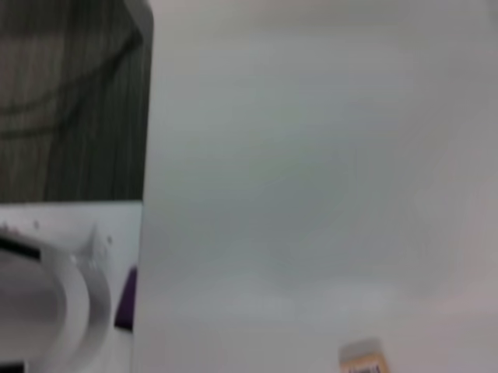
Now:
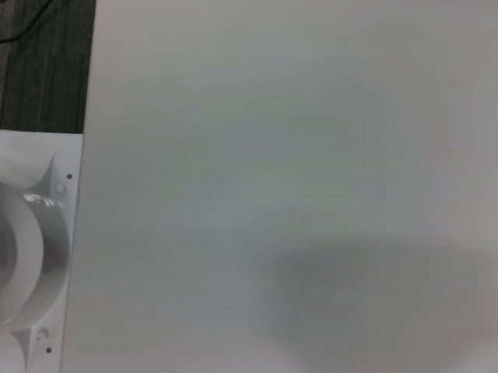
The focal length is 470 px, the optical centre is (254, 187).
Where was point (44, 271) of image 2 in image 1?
[90, 323]
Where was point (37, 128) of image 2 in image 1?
[77, 203]
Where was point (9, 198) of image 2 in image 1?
[60, 260]
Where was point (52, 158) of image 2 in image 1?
[94, 225]
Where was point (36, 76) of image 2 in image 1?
[76, 157]
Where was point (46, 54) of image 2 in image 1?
[85, 137]
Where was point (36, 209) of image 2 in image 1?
[82, 269]
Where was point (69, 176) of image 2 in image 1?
[109, 239]
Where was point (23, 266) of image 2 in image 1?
[72, 320]
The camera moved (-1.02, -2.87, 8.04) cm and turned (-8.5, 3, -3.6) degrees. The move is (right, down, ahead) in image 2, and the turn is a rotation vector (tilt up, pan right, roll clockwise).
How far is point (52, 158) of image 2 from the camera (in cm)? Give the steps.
Match in image 1: (94, 225)
Lens distortion: small
With the camera's turn undone = (94, 225) rotated by (8.5, -3, 3.6) degrees = (66, 144)
Disparity in x = 66 − 52 = 14 px
Pixels from centre = 66 − 254 = -188 px
Depth = (focal length × move right − pixels from centre × move ahead) / disparity = (470 × (-1.02) − (-188) × 8.04) / 14 = (-479.4 − (-1511.52)) / 14 = 1032.12 / 14 = 73.7 cm
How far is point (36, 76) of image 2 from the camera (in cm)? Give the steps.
Match in image 1: (76, 157)
Lens distortion: small
With the camera's turn undone = (76, 157) rotated by (8.5, -3, 3.6) degrees = (47, 72)
Disparity in x = 47 − 36 = 11 px
Pixels from centre = 47 − 254 = -207 px
Depth = (focal length × move right − pixels from centre × move ahead) / disparity = (470 × (-1.02) − (-207) × 8.04) / 11 = (-479.4 − (-1664.28)) / 11 = 1184.88 / 11 = 107.7 cm
